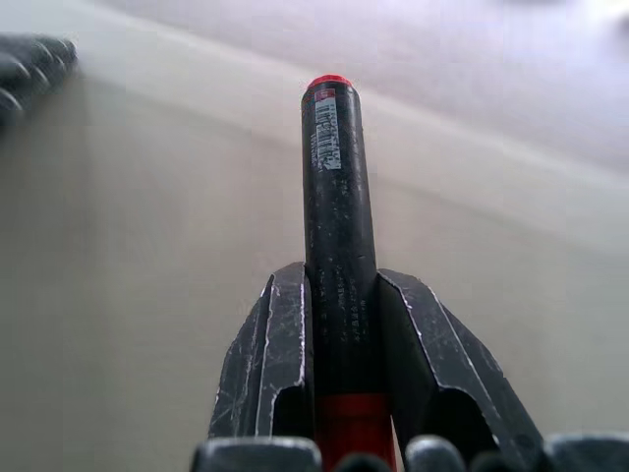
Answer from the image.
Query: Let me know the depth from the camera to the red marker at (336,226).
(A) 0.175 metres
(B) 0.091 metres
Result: B
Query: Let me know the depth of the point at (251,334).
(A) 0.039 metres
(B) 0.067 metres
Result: B
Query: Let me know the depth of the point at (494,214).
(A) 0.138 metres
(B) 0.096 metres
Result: A
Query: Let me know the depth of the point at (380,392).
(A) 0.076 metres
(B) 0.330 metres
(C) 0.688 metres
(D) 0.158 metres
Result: A
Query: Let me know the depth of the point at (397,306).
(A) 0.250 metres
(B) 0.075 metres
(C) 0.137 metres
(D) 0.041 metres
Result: B
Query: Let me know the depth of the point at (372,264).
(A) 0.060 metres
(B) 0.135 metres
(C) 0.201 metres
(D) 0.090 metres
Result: D
